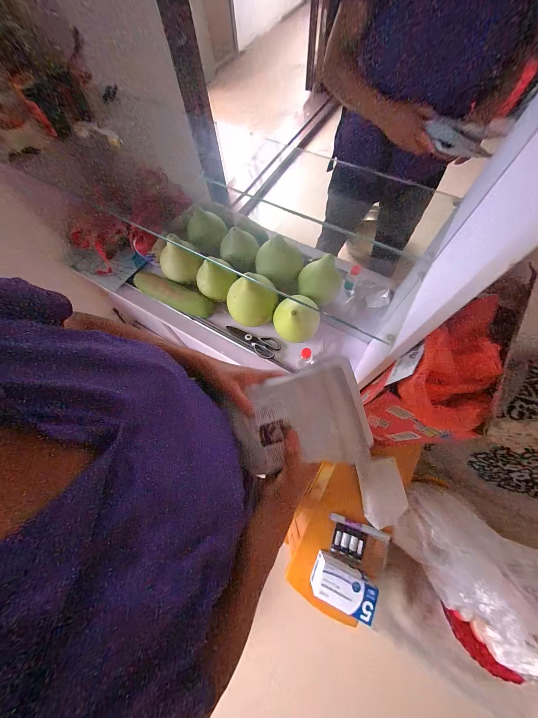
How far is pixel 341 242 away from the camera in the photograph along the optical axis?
4.168ft

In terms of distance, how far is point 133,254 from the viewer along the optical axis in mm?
928

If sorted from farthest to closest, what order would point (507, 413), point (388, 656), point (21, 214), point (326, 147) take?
point (326, 147) > point (388, 656) > point (21, 214) > point (507, 413)

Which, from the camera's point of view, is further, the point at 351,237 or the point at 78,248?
the point at 351,237

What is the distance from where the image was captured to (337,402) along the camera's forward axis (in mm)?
335

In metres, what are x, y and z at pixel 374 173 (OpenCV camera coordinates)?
(0.376, -0.659, 0.869)

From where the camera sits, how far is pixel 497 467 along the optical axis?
0.684m

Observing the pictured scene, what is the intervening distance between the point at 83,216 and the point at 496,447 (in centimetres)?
143.4

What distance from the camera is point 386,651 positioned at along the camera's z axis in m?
0.983

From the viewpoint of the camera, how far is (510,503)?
76.2 cm

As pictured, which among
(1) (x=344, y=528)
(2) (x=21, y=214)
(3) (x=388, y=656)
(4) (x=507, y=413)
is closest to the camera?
(4) (x=507, y=413)

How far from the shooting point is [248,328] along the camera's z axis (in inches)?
33.09

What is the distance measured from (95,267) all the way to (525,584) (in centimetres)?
151.8

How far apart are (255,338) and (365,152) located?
0.706 metres

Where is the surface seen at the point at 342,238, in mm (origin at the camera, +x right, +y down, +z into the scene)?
(377, -613, 1243)

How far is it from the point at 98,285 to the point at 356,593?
1284mm

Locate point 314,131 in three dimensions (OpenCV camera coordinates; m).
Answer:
(0.373, -1.847, 1.995)

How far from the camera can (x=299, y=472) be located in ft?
1.136

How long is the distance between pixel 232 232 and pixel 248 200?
155.1cm

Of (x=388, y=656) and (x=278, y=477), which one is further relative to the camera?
(x=388, y=656)

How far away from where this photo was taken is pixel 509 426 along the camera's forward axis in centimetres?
53.2

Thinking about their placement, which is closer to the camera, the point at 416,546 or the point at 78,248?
the point at 416,546

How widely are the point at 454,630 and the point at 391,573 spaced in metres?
0.184
